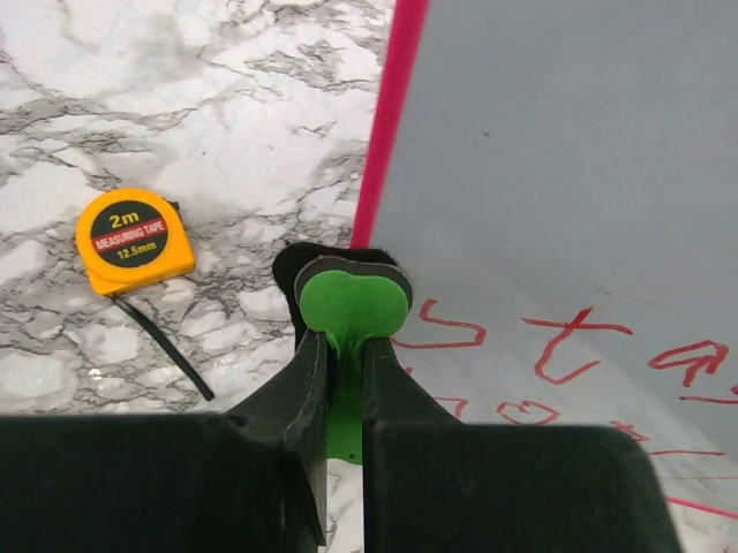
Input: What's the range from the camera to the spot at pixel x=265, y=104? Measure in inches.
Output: 12.3 in.
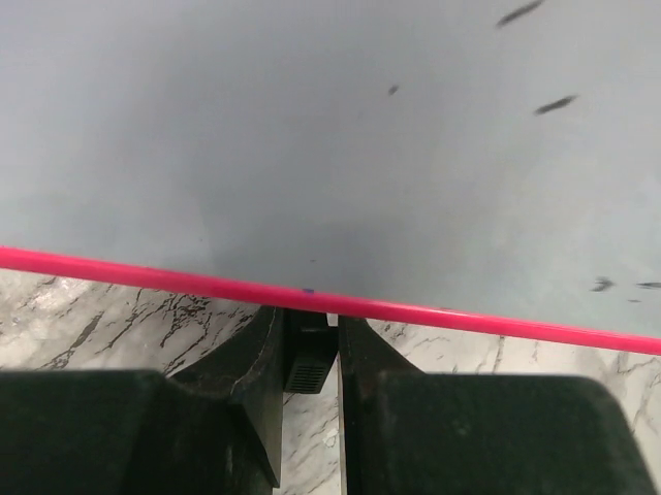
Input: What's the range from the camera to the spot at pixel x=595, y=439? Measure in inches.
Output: 1.2 in.
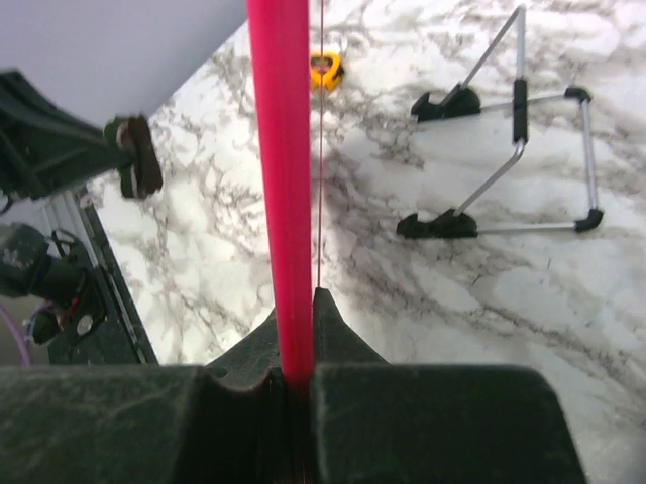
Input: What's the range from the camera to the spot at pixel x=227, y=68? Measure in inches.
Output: 28.0 in.
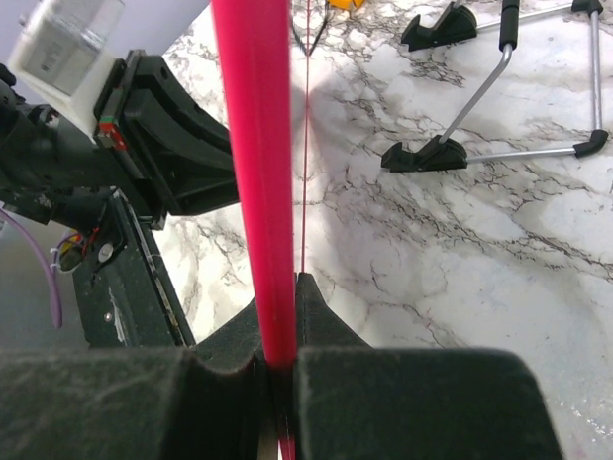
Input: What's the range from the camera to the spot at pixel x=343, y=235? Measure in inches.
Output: 14.7 in.
